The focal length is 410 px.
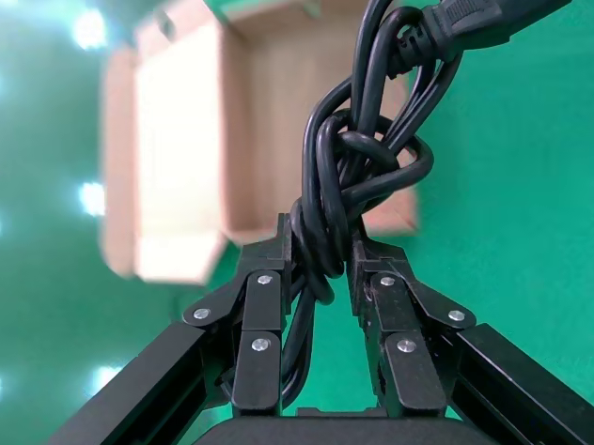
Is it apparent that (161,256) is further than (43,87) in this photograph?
No

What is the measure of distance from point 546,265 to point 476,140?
0.124 meters

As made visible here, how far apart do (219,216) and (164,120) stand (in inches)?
5.77

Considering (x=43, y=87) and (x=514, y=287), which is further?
(x=43, y=87)

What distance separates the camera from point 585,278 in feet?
1.098

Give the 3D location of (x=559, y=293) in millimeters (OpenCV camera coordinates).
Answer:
(221, 60, 341)

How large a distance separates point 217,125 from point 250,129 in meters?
0.041

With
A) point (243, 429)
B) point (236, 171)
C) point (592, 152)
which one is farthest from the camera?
point (236, 171)

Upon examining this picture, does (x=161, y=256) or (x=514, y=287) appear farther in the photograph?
(x=161, y=256)

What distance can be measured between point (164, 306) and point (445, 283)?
31.5 cm

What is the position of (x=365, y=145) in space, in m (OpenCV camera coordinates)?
(0.023, -0.027, 0.141)

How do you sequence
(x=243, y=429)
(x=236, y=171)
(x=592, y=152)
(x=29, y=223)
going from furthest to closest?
(x=29, y=223), (x=236, y=171), (x=592, y=152), (x=243, y=429)

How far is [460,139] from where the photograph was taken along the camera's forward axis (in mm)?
374

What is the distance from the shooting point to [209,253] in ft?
1.316

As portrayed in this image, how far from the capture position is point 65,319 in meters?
0.534

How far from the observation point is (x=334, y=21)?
16.44 inches

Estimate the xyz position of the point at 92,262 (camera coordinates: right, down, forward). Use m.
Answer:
(-0.262, 0.051, 0.522)

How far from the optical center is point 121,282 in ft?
1.653

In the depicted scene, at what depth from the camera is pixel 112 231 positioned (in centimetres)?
50.5

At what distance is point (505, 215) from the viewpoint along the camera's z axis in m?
0.358

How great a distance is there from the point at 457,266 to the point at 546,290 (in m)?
0.074

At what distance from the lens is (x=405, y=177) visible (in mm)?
141

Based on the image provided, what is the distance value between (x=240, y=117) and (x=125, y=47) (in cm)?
18.6
